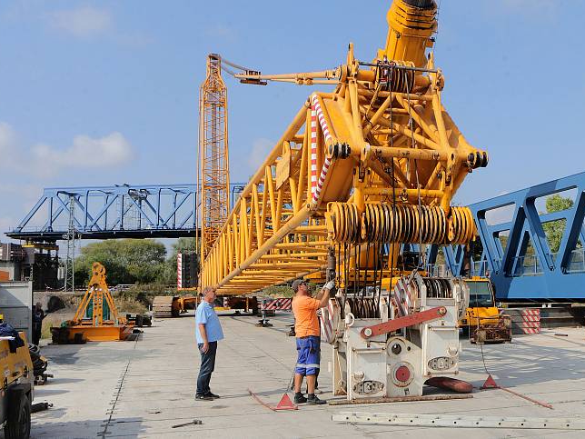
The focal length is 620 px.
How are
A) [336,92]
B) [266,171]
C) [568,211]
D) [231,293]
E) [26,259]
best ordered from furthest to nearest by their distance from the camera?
[26,259], [231,293], [568,211], [266,171], [336,92]

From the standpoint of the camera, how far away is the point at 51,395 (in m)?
10.1

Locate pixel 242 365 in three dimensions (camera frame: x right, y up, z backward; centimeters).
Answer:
(-110, -321, -1372)

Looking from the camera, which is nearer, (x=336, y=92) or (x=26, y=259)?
(x=336, y=92)

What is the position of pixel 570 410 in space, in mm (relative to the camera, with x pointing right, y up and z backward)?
(3569, -2445, -7916)

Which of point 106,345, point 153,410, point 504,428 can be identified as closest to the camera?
point 504,428

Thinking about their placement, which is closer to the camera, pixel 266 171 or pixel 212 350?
pixel 212 350

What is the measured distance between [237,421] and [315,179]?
4.13 meters

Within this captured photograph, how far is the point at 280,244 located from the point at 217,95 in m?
33.1

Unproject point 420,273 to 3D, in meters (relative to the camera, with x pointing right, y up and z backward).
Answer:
(2.05, -0.86, -9.97)

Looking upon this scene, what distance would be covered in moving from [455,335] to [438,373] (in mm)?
598

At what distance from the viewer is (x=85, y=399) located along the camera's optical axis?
381 inches

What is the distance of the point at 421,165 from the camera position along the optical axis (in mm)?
10820

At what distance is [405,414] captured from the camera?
7709mm

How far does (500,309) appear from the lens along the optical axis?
2009cm

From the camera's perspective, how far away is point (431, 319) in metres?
8.87

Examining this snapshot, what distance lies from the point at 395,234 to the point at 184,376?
5.40 m

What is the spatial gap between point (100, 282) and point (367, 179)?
1427 cm

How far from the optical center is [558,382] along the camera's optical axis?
1015 cm

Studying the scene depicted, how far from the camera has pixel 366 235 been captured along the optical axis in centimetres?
917

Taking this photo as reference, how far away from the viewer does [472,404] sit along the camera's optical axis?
8386 millimetres

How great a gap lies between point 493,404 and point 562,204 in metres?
52.5

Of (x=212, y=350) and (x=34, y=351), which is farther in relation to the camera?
(x=34, y=351)
